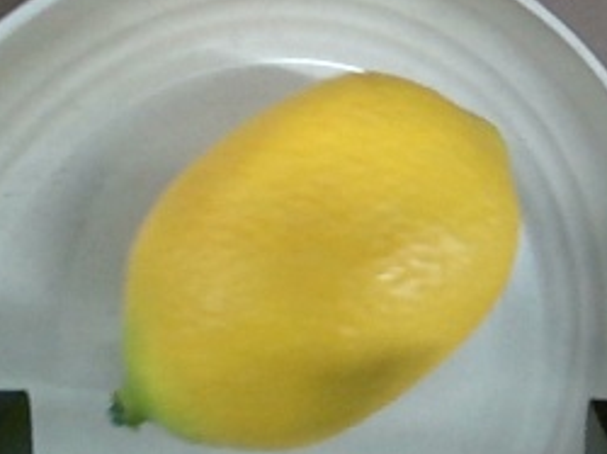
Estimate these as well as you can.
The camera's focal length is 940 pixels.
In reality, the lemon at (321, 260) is 6.7 centimetres wide.
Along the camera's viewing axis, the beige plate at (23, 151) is 18.9 centimetres out.
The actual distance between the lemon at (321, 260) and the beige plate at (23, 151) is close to 7.1 centimetres.
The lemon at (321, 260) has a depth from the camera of 15.7 centimetres.
